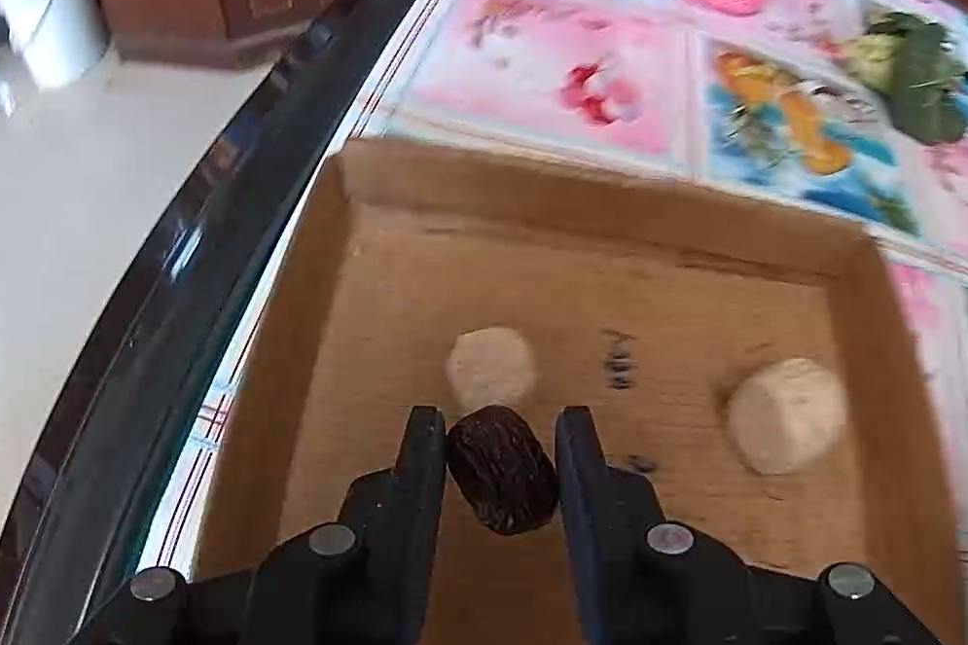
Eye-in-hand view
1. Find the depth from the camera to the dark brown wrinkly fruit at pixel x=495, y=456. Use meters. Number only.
0.117
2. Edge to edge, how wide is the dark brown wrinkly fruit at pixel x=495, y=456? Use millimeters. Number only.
19
